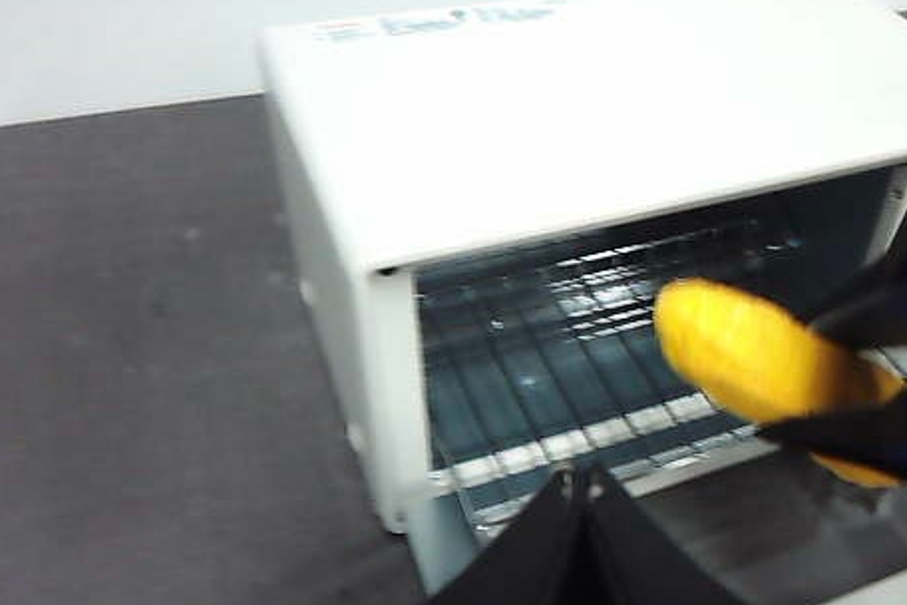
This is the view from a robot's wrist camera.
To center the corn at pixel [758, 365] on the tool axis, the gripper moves 6.1 cm to the right and 5.8 cm down.
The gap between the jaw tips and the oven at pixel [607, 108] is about 32.9 cm.
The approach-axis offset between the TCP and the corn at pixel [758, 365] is 18.5 cm.
